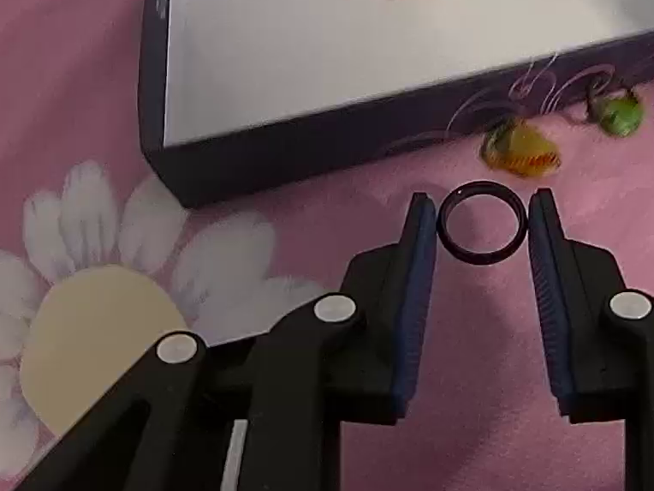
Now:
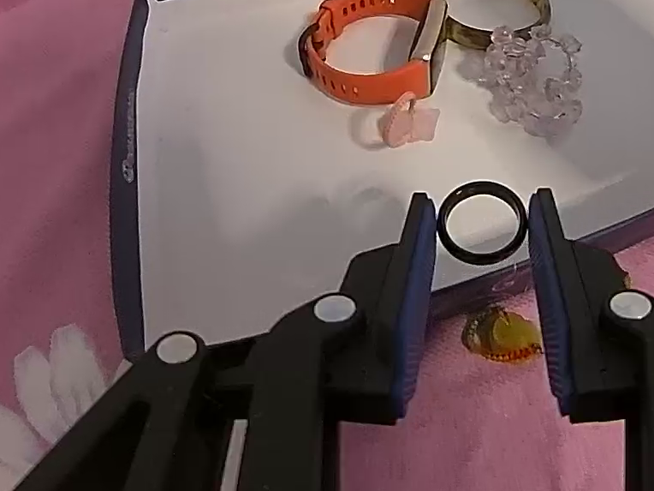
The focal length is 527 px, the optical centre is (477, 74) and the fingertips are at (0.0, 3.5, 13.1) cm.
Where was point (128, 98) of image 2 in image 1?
out of view
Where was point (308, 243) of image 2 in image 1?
[333, 69]
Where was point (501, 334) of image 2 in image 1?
[518, 145]
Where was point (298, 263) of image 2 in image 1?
[323, 86]
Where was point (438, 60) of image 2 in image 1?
out of view
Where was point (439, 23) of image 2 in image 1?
out of view
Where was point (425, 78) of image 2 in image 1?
out of view
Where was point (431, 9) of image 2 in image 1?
out of view
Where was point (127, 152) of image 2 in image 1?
out of view
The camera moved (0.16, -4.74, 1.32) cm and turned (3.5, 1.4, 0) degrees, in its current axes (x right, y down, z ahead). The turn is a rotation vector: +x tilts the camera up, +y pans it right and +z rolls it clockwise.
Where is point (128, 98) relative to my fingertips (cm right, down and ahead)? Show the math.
Match in image 1: out of view, so can't triangulate
Estimated depth ≈ 17.4 cm
Right of the camera ≈ -13.7 cm
Down from the camera ≈ 0.9 cm
From the fingertips = (right, down, depth) − fingertips = (-13.7, 0.9, 17.4) − (0.0, 3.5, 13.1) = (-13.7, -2.6, 4.3) cm
Is that point where the fingertips would close? no
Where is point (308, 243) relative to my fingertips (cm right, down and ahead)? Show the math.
Match in image 1: (333, 69)
Lens distortion: too large to triangulate
Estimated depth ≈ 16.6 cm
Right of the camera ≈ -5.7 cm
Down from the camera ≈ 5.7 cm
From the fingertips = (right, down, depth) − fingertips = (-5.7, 5.7, 16.6) − (0.0, 3.5, 13.1) = (-5.7, 2.2, 3.5) cm
Is that point where the fingertips would close? no
